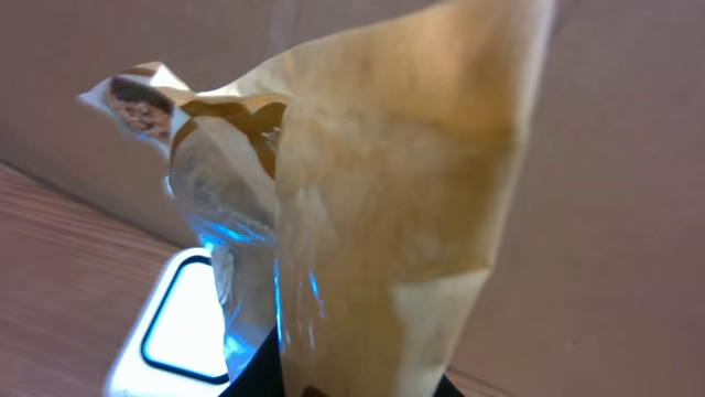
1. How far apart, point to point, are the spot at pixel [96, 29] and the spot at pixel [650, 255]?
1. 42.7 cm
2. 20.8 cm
1.
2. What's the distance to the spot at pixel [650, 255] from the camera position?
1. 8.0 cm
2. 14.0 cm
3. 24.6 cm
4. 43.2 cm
3.
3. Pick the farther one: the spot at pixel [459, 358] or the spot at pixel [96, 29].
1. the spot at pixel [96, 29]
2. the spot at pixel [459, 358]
2.
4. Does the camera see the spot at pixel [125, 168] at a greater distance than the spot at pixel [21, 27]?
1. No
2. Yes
2.
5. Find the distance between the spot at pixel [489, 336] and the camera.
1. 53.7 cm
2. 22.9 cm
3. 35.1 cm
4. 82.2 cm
3.
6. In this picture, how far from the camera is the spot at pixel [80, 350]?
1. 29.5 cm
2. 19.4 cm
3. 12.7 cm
1.
